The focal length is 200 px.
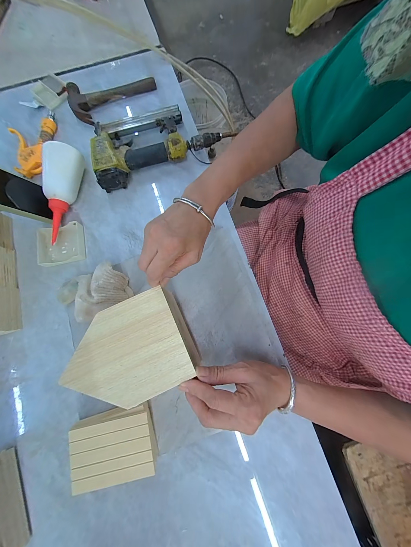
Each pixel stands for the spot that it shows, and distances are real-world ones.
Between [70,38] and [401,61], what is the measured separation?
2.394ft

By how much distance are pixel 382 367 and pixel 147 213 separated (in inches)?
15.90

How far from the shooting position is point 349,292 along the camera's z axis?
8.22 inches

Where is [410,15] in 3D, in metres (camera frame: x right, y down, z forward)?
(0.150, -0.189, 0.144)

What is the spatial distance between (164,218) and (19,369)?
0.356m

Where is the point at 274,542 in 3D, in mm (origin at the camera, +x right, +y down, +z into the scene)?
(92, 362, 265)

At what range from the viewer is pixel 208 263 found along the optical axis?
341 millimetres

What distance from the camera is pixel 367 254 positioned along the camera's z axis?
18.9 centimetres

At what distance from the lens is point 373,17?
0.173 m

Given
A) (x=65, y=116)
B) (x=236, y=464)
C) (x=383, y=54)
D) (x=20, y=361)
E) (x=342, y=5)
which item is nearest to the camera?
(x=383, y=54)

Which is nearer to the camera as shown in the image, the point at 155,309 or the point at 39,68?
the point at 155,309

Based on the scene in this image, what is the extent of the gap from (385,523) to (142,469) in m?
0.617

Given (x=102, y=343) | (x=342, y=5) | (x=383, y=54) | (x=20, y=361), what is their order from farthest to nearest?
1. (x=342, y=5)
2. (x=20, y=361)
3. (x=102, y=343)
4. (x=383, y=54)

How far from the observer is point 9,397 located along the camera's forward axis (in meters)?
0.316

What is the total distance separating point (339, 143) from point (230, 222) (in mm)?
189

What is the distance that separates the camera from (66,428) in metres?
0.305

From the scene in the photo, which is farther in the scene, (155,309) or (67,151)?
(67,151)

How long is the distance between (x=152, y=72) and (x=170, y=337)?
593 mm

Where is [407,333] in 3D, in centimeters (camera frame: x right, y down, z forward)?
(17.6, 5.2, 17.2)

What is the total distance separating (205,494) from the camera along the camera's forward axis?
0.277 metres

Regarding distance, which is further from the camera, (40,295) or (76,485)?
(40,295)

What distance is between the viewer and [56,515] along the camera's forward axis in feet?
0.913

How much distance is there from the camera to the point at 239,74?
4.341ft
